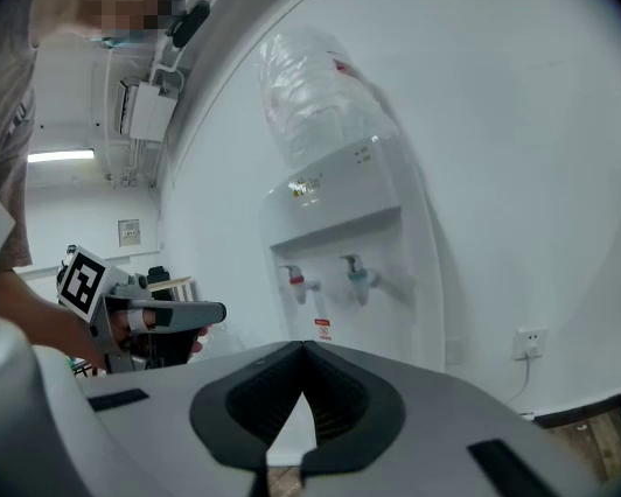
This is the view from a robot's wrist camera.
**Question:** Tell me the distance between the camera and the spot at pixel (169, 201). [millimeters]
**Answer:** 2259 mm.

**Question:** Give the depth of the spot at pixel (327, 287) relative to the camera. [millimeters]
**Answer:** 310 mm.

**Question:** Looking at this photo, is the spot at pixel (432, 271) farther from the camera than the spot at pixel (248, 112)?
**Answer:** No.

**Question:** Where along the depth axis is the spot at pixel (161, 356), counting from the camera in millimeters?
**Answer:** 154 mm.

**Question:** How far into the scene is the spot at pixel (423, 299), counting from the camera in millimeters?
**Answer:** 193 mm.

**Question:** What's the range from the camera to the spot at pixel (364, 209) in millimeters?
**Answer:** 220 mm.

